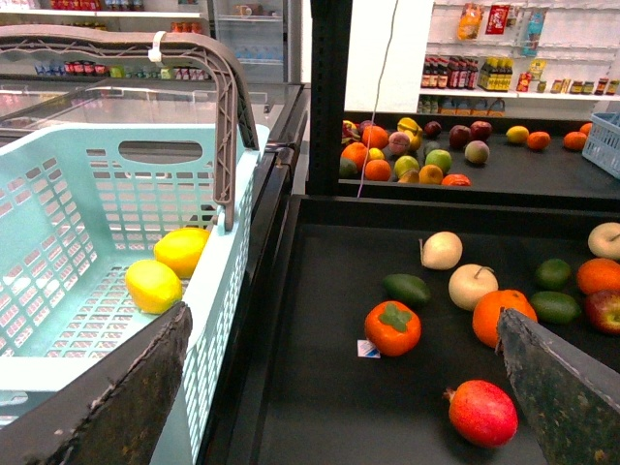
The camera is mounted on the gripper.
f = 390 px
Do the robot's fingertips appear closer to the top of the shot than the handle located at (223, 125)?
No.
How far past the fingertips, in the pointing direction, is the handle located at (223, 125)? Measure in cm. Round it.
18 centimeters.
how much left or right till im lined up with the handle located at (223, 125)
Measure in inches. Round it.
3 inches left.
